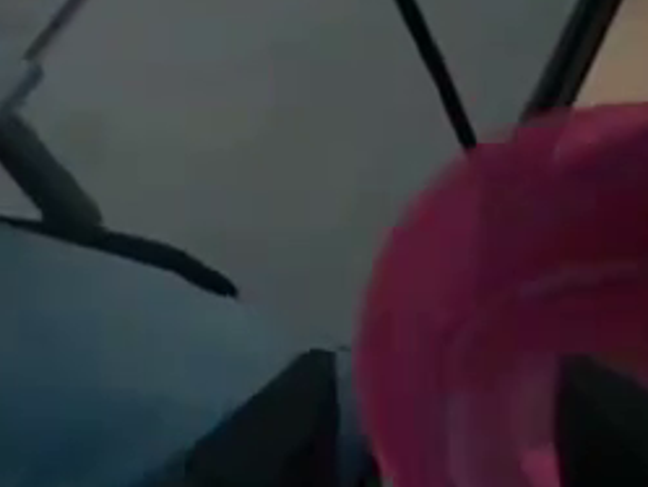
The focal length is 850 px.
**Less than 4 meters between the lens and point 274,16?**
Yes

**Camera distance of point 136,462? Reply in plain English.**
Looks like 0.54 meters.

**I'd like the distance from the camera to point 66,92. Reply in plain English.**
Estimated at 1.99 meters.

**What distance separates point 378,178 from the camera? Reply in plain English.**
It's 1.38 meters away.

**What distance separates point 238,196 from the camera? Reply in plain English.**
Approximately 1.51 meters.

